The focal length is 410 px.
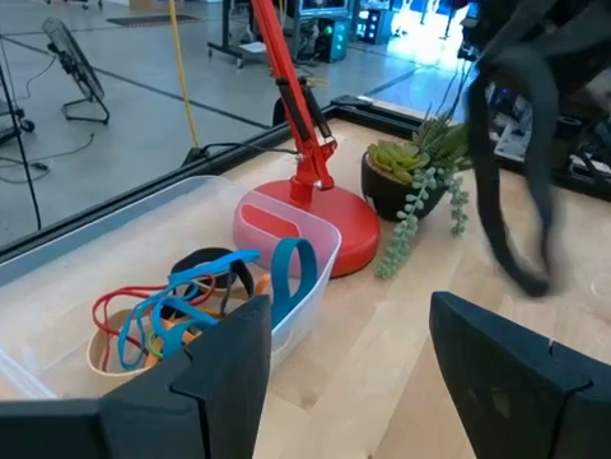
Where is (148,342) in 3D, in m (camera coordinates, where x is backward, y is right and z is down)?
(-0.267, -0.102, 0.073)

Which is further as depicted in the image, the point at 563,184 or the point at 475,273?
the point at 563,184

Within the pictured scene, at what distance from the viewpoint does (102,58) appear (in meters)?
3.982

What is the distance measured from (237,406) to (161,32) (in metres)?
5.949

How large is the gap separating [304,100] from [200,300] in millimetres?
222

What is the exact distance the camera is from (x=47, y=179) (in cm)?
206.6

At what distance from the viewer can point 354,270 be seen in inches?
15.31

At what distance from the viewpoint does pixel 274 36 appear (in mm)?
403

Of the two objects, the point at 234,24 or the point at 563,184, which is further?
the point at 234,24

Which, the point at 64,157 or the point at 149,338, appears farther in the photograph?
the point at 64,157

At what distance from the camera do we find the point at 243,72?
13.814 ft

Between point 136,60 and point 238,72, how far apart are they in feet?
3.296

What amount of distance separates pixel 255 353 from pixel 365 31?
216.22 inches

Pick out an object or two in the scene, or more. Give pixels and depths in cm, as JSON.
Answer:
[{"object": "small potted plant", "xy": [415, 179], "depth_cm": 42.8}]

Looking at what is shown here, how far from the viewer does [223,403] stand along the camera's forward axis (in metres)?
0.067

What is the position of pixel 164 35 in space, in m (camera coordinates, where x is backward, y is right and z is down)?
(-5.100, -1.734, -2.394)

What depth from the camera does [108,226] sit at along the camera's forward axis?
395 mm

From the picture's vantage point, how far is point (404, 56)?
4.825 m
